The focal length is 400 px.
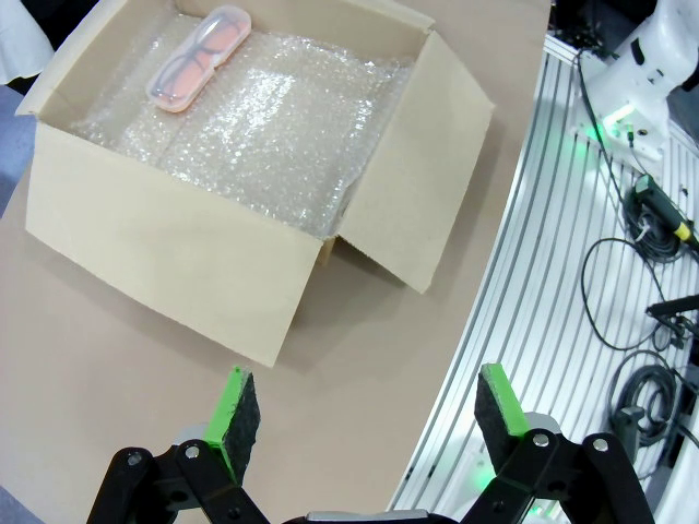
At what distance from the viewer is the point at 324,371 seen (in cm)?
38.6

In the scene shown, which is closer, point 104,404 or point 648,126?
point 104,404

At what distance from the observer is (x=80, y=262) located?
0.347 meters

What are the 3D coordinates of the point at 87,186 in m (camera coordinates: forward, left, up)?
(0.319, 0.253, 0.079)

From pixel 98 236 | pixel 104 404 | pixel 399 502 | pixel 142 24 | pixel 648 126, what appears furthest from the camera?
pixel 648 126

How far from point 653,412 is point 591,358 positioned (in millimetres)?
208

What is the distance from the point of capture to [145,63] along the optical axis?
421 millimetres

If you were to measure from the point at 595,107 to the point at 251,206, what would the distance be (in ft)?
2.203

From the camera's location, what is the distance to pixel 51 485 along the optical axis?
33.1 cm

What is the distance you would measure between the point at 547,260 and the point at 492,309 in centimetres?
13.1

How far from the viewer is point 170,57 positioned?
1.303 feet

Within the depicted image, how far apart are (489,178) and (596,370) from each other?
1.282 ft

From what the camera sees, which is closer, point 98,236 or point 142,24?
point 98,236

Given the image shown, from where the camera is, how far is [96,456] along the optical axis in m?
0.347

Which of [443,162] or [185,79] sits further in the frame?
[185,79]

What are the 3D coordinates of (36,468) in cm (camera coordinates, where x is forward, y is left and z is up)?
(33.2, 38.9, -25.0)

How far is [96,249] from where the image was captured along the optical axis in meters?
0.339

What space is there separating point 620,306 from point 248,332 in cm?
61.5

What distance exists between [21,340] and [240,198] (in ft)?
1.090

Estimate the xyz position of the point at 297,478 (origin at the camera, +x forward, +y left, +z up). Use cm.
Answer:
(36.5, 5.3, -21.6)

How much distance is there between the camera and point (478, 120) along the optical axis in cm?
39.7

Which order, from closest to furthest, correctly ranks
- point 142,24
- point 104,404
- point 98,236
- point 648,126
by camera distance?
1. point 98,236
2. point 104,404
3. point 142,24
4. point 648,126

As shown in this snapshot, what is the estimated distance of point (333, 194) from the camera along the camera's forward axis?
0.406 m
